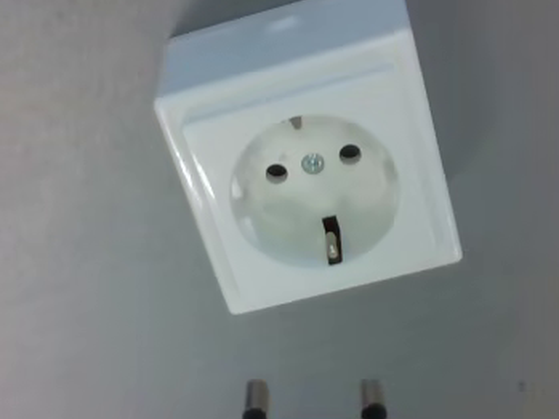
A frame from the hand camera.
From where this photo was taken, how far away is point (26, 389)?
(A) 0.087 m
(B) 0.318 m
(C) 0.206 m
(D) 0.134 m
B
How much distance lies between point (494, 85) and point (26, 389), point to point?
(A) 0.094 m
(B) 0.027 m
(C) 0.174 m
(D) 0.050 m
C
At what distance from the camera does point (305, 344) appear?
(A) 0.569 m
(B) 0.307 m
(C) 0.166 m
B
